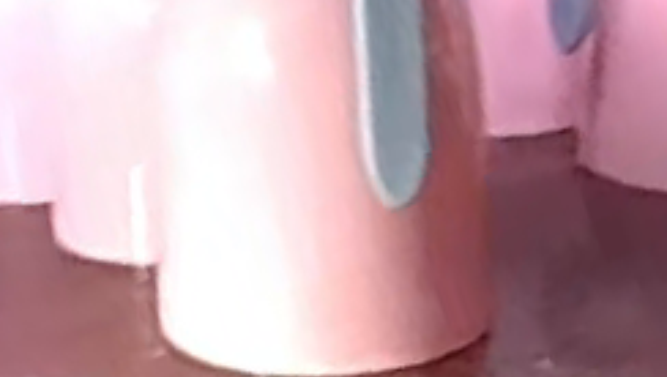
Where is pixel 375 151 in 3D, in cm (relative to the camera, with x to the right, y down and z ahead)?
(1.5, -1.3, 57.3)

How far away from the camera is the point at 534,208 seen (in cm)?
81.1

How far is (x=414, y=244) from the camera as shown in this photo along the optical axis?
2.090ft

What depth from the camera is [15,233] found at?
34.61 inches

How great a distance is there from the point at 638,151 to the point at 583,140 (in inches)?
2.23

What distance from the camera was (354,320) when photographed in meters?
0.647

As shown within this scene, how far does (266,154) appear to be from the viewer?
0.654 meters

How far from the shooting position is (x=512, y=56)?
93.0cm

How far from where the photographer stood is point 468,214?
671 mm

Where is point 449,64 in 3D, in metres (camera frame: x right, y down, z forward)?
(0.046, -0.050, 0.658)

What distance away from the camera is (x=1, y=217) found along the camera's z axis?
2.942 ft

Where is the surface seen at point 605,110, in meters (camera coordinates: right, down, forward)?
(0.142, -0.041, 0.871)

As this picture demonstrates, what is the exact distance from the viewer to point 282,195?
65.4 cm
